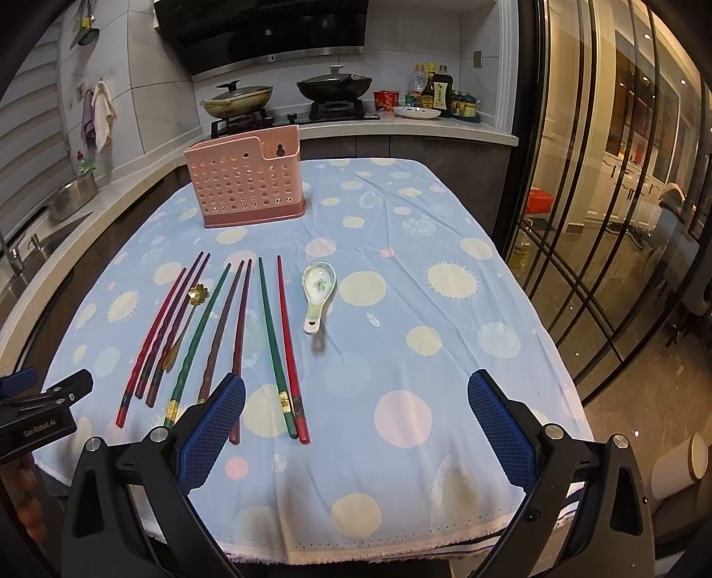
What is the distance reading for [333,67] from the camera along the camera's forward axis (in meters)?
0.789

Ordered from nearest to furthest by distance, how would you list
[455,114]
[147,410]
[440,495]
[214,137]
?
[440,495], [147,410], [214,137], [455,114]

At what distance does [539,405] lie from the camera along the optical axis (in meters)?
0.195

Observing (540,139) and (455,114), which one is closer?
(540,139)

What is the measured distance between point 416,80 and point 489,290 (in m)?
1.351

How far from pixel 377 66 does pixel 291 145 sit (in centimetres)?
117.5

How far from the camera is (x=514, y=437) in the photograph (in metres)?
0.069

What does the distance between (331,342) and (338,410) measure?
0.227 ft

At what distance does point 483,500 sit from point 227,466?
0.192 meters

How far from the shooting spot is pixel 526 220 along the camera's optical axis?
1.014 metres

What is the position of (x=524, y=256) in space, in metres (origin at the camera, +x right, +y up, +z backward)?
(0.793, 0.202, -1.134)

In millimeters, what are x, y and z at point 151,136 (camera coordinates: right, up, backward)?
(-839, 661, -731)

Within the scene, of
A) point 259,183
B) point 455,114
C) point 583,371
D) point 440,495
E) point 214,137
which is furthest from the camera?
point 455,114

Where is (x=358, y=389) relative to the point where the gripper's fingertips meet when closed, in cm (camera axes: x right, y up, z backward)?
(-0.1, -3.8, -9.0)

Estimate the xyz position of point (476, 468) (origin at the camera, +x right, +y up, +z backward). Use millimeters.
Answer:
(89, -127, -164)

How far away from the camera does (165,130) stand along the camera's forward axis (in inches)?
32.44

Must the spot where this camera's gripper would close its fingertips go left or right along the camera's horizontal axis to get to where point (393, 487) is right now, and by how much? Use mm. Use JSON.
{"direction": "right", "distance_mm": 24}

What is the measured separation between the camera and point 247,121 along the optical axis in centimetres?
96.6

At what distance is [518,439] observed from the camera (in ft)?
0.217

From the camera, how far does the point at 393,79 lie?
110.3 centimetres

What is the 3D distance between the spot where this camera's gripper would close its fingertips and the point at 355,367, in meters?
0.108

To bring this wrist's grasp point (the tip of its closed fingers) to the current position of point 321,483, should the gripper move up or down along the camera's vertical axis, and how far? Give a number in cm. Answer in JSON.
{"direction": "down", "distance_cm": 9.4}

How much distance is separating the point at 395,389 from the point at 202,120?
5.466 feet

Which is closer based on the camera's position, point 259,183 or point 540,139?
point 259,183

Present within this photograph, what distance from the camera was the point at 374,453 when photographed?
0.587 ft

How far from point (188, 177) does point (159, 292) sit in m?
0.787

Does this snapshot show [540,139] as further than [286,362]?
Yes
